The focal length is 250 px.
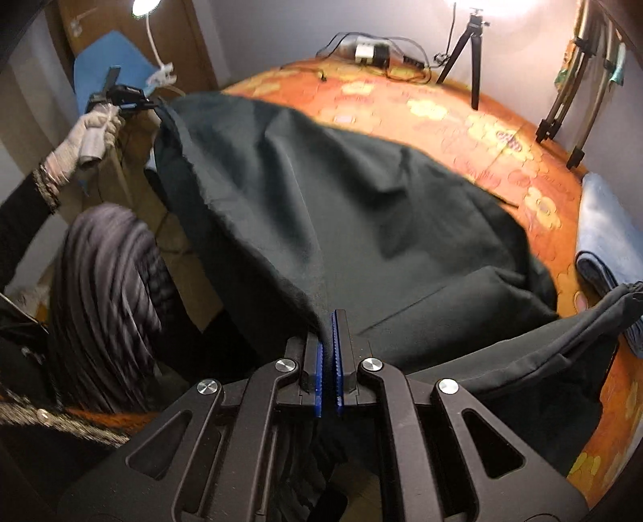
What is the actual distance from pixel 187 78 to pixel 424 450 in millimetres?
1856

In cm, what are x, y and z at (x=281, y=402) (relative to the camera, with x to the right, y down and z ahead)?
(-1.3, 4.5, 6.6)

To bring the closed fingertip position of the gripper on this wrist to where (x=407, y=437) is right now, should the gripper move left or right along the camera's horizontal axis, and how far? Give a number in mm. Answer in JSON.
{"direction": "right", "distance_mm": 19}

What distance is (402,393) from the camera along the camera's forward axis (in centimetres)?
6.3

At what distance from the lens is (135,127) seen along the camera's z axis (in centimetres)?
83.1

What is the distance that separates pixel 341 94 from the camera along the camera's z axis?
389 mm

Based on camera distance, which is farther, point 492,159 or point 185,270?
point 185,270

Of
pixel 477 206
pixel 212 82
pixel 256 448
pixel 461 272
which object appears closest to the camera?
pixel 256 448

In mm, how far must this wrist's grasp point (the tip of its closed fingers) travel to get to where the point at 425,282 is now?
92

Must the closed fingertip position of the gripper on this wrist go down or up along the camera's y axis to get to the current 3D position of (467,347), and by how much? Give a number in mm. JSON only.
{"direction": "down", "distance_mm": 29}

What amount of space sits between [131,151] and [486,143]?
5.325 feet

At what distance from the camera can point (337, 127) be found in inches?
12.78

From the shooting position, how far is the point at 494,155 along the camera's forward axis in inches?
11.15

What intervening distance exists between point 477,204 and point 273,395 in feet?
0.758

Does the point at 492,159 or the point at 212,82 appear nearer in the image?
the point at 492,159

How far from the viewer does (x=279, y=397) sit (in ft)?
0.223

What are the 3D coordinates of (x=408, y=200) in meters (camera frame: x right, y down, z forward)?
(0.076, -0.050, 0.212)

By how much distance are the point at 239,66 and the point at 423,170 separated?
1571mm

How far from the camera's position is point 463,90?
401mm

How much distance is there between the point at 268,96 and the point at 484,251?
47.2 cm

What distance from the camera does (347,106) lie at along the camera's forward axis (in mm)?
362

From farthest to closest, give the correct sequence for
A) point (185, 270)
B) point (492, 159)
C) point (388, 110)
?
point (185, 270), point (388, 110), point (492, 159)

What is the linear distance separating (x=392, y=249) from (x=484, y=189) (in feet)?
0.562

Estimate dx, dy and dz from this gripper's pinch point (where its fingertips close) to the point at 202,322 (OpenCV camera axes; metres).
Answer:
(-0.317, 0.139, 0.453)

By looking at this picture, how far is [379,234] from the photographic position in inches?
7.92

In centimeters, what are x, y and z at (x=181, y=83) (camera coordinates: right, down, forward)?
(-91.2, -110.3, 111.7)

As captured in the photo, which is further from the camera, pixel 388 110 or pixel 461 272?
pixel 388 110
